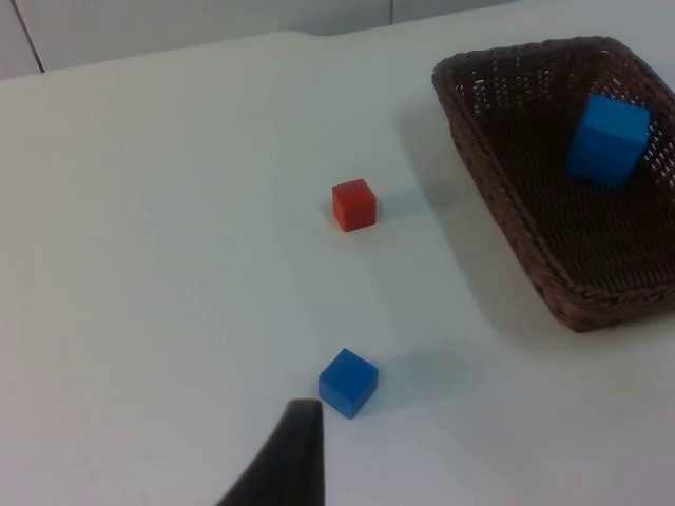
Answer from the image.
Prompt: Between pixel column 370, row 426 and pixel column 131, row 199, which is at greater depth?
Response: pixel column 131, row 199

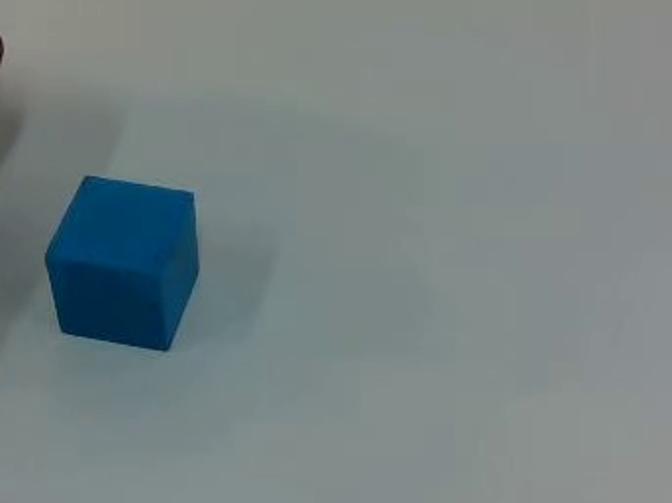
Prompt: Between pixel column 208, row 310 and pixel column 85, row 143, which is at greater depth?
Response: pixel column 85, row 143

